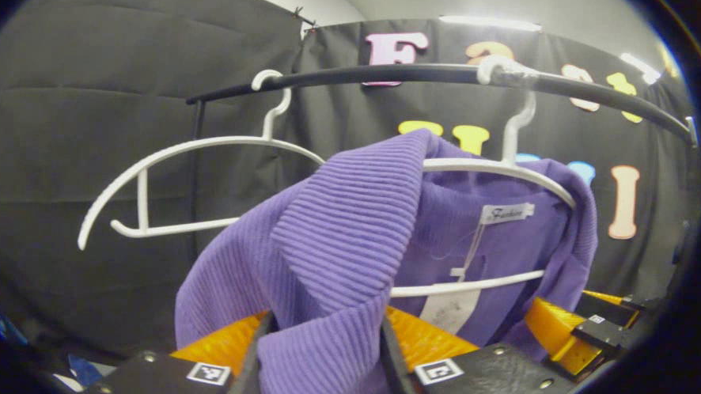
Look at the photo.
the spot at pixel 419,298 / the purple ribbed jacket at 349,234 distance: 0.110 meters
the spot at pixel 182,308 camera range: 0.115 meters
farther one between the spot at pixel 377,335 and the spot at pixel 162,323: The spot at pixel 162,323
